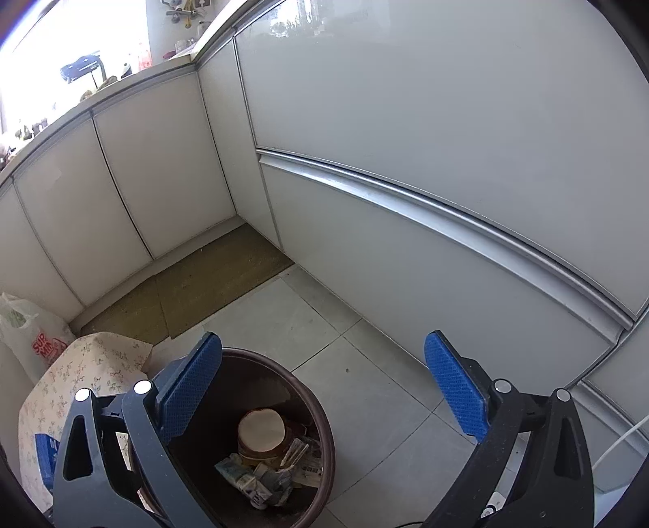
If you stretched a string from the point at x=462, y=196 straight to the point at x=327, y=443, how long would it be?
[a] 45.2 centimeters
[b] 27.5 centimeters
[b] 27.5 centimeters

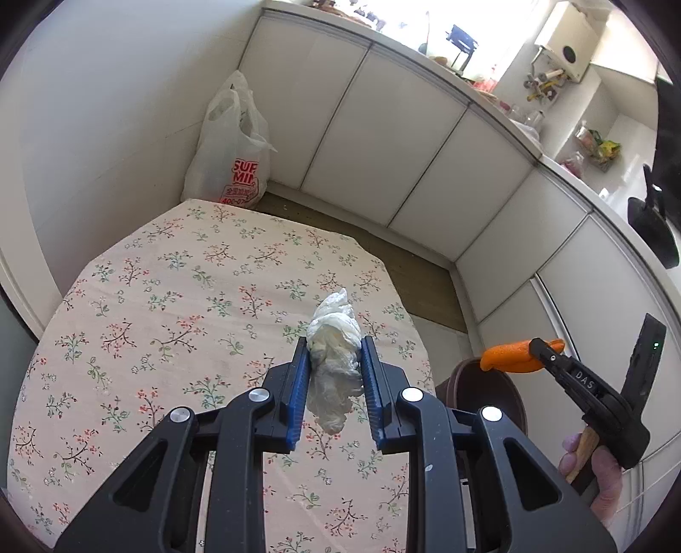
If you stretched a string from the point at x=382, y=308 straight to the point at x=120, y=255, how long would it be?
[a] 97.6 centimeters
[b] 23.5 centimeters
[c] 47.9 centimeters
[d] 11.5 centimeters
[c] 47.9 centimeters

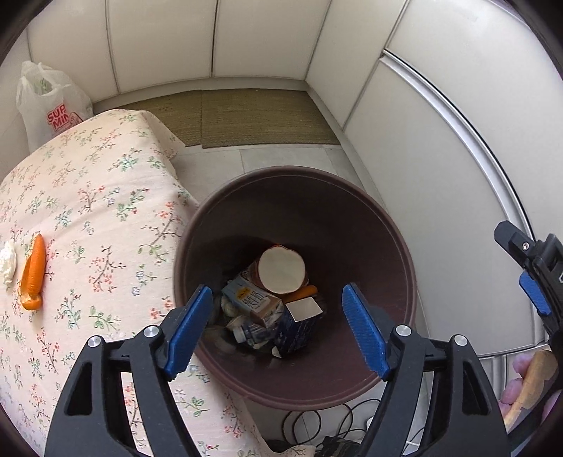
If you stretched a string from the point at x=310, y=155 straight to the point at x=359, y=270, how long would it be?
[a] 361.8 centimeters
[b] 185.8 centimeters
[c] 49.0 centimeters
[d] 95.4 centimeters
[c] 49.0 centimeters

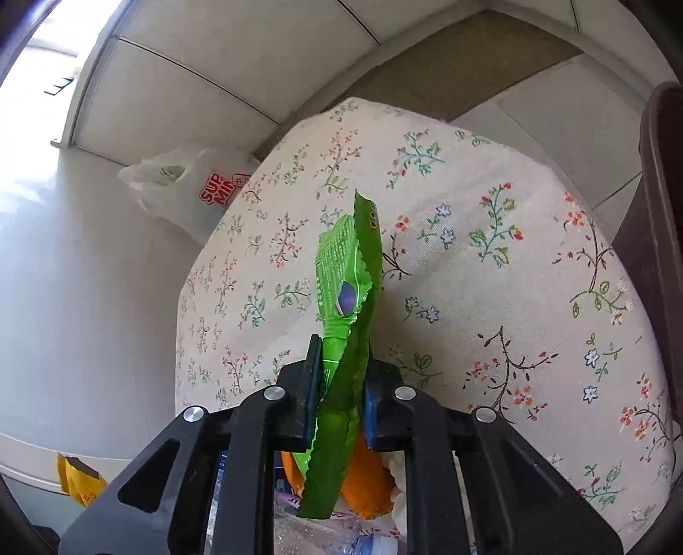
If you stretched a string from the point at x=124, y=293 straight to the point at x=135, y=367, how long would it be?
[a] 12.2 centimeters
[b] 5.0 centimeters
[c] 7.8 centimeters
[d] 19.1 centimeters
[d] 19.1 centimeters

